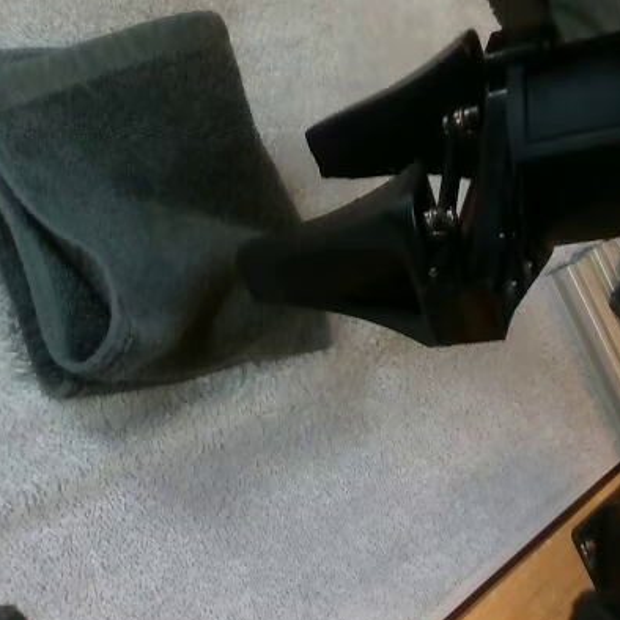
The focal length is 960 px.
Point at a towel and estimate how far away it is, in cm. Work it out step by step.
Location: (114, 156)
Edges: (88, 42), (178, 378)
Size in the image = √((178 − 88)² + (378 − 42)²) = 348 px
Actual size ≈ 14.0 cm
Depth = focal length × actual size ÷ size in the image = 960 × 14.0 ÷ 348 = 38.6 cm
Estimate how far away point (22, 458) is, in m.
0.36
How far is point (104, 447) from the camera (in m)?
0.38
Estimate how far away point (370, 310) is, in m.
0.29
